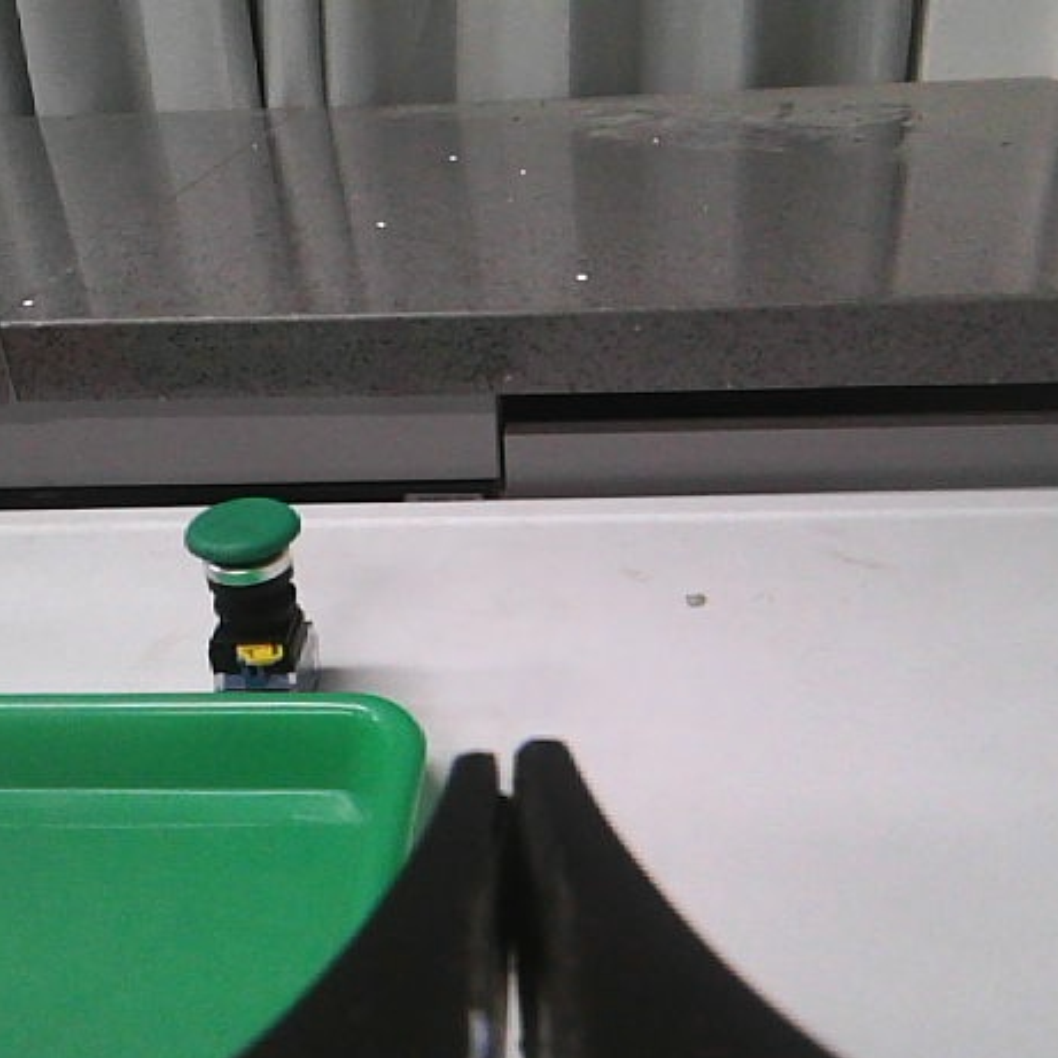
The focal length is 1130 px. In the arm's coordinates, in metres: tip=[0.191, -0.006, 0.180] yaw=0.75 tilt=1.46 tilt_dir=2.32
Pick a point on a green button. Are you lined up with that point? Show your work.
Green button: pixel (249, 529)
Where the gripper would land, going straight down: below the image
Error right in the image ≈ -0.092 m
Error up in the image ≈ 0.247 m
Image right, in the arm's axes = (cos(yaw), sin(yaw)) = (cos(0.75), sin(0.75)) = (0.732, 0.682)
Image up, in the arm's axes = (-sin(yaw), cos(yaw)) = (-0.682, 0.732)
Move = error right · image right + error up · image up = -0.092 · (0.732, 0.682) + 0.247 · (-0.682, 0.732) = (-0.236, 0.118) m
Goal = tip + move = (0.191, -0.006) + (-0.236, 0.118) = (-0.045, 0.112) m
Length of the move = √((-0.236)² + 0.118²) = 0.264 m
Lined up (within 0.02 m)? 0.264 ≥ 0.02, so no
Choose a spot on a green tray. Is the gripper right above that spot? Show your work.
Green tray: pixel (44, 896)
Where the gripper would land, going straight down: below the image
Error right in the image ≈ -0.147 m
Error up in the image ≈ 0.163 m
Image right, in the arm's axes = (cos(yaw), sin(yaw)) = (cos(0.75), sin(0.75)) = (0.732, 0.682)
Image up, in the arm's axes = (-sin(yaw), cos(yaw)) = (-0.682, 0.732)
Move = error right · image right + error up · image up = -0.147 · (0.732, 0.682) + 0.163 · (-0.682, 0.732) = (-0.219, 0.019) m
Goal = tip + move = (0.191, -0.006) + (-0.219, 0.019) = (-0.028, 0.013) m
Length of the move = √((-0.219)² + 0.019²) = 0.220 m
Lined up (within 0.02 m)? 0.220 ≥ 0.02, so no
